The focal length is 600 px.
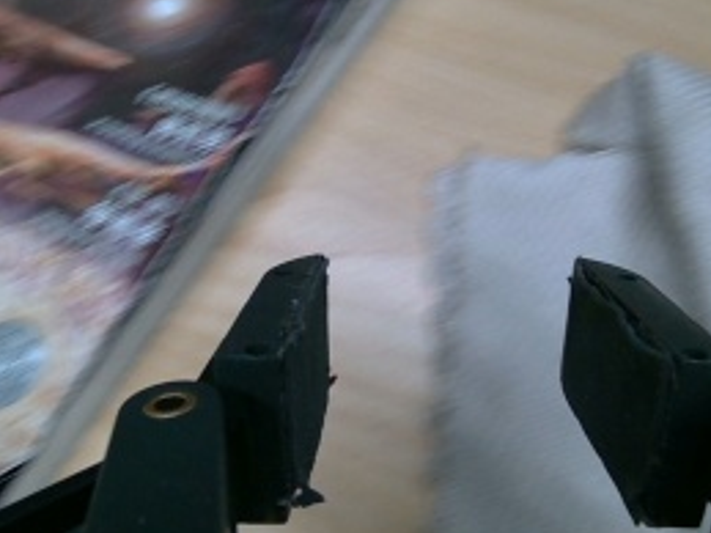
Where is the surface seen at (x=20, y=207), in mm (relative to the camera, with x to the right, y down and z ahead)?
(-95, -17, 177)

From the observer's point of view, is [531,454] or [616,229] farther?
[616,229]

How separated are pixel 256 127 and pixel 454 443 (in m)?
0.11

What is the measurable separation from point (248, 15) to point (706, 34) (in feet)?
0.51

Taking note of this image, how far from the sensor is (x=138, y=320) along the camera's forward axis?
16.6 cm

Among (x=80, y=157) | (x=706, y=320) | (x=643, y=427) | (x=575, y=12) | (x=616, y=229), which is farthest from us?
(x=575, y=12)

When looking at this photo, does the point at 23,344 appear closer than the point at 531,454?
No

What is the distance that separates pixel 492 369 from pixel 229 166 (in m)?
0.10

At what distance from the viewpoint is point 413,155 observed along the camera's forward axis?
183mm

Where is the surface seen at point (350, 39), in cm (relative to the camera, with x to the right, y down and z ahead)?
(-0.1, -7.8, 20.7)

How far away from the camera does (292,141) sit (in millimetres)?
190

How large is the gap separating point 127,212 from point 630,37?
171 millimetres

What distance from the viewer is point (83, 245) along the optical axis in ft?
0.56

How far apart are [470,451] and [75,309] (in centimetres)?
11.3

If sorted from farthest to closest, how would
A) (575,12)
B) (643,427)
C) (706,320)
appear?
(575,12)
(706,320)
(643,427)

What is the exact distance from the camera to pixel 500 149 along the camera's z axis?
182mm

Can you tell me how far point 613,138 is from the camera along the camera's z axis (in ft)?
0.56

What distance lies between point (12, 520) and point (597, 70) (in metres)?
0.20

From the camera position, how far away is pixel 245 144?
188 millimetres

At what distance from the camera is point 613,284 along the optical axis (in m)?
0.09

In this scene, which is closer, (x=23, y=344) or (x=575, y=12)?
(x=23, y=344)

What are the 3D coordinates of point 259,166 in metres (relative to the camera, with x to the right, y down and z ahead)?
(-0.029, -0.030, 0.186)

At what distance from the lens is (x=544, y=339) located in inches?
5.89
